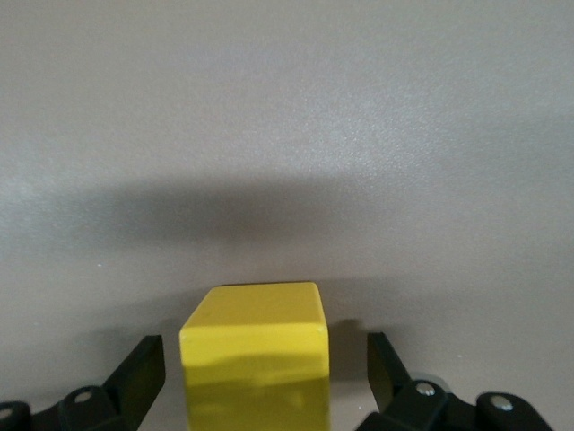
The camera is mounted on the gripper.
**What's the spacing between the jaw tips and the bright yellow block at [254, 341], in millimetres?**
47 millimetres, roughly.

